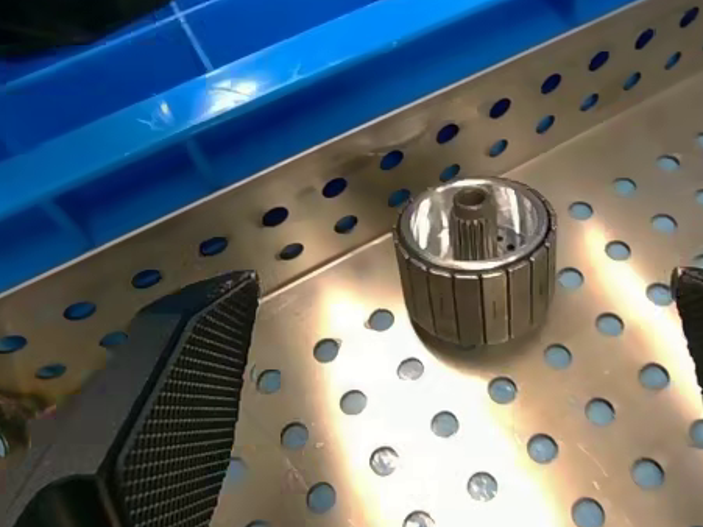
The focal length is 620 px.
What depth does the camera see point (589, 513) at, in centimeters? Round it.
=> 13
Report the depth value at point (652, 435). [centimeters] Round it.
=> 14
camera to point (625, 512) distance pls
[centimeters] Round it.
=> 13
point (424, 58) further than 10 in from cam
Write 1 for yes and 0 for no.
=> 0
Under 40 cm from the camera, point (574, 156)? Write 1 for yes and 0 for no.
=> 1
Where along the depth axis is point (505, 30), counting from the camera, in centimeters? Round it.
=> 15
